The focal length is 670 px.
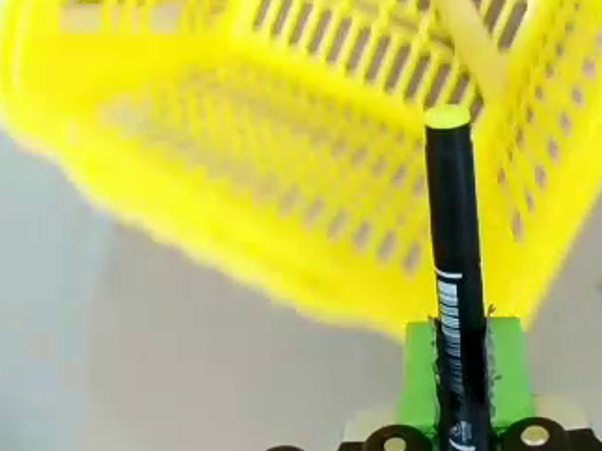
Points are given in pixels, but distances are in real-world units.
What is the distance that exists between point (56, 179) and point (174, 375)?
122.4 cm

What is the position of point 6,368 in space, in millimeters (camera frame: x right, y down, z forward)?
(-911, 434, 1909)

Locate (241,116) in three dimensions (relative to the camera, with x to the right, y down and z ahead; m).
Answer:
(-0.033, -0.058, 0.359)

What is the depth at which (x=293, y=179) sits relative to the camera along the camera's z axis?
1.045 feet

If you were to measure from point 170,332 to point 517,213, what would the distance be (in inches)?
13.34

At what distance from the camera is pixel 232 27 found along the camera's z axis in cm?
43.6

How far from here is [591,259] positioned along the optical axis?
418mm

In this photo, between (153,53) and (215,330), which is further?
(215,330)

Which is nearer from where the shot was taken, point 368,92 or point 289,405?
point 368,92

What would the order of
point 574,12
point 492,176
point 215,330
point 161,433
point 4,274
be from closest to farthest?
point 574,12 < point 492,176 < point 215,330 < point 161,433 < point 4,274

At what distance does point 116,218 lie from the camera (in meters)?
0.521

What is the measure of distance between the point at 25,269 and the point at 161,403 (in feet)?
4.432

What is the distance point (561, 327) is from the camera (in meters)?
0.439

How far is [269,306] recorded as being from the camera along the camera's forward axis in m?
0.503

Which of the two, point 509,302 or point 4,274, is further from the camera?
point 4,274

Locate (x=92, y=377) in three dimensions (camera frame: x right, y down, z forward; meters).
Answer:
(-0.192, 0.137, 0.584)

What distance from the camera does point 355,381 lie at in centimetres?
50.1

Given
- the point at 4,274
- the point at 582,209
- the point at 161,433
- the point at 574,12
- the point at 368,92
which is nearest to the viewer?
the point at 582,209

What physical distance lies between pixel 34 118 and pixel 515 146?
236 mm

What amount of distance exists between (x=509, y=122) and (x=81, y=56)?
238 mm

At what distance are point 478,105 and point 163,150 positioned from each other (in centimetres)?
20.6

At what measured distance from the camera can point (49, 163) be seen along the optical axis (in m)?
1.632

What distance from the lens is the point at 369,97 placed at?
0.424 meters
